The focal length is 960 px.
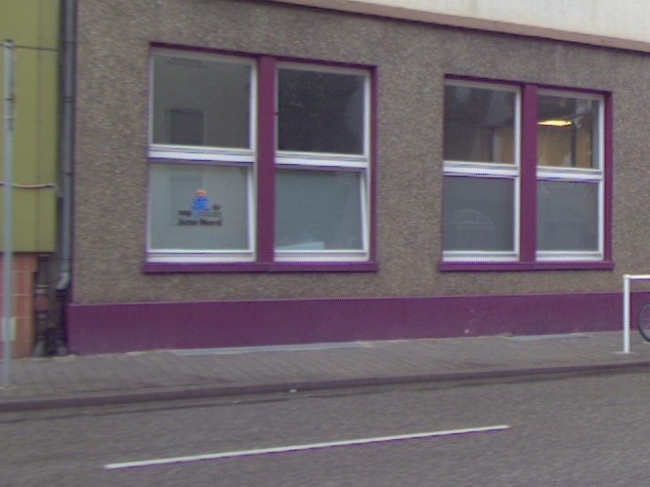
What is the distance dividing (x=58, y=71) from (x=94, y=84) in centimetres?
41

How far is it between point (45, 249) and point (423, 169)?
195 inches

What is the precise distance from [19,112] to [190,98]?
5.83 meters

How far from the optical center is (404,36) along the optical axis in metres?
13.4

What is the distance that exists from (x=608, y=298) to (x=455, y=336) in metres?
3.24

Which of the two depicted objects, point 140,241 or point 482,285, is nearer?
point 140,241

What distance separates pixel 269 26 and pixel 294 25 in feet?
1.13

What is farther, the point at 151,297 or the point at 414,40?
the point at 414,40

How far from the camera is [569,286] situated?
1446cm

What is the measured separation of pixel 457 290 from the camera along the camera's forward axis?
13.7 metres

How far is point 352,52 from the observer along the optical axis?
13.2 metres

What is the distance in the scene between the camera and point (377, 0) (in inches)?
516

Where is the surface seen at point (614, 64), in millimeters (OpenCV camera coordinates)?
(4568, -2721, 14665)

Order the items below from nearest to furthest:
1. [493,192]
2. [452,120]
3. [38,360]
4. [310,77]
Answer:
1. [38,360]
2. [493,192]
3. [310,77]
4. [452,120]

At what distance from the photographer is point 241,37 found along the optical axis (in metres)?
12.6

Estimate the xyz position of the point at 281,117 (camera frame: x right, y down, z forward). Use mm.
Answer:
(-723, -2211, 17870)

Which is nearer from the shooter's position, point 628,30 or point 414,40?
point 414,40

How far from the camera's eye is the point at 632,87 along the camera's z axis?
48.7 feet

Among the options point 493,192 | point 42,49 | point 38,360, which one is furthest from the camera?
point 493,192

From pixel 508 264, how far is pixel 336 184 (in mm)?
2826

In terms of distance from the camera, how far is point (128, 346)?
12.0 metres

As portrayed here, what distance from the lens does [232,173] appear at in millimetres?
12988

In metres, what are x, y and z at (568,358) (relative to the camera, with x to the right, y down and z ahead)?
(3.01, 1.38, 11.61)
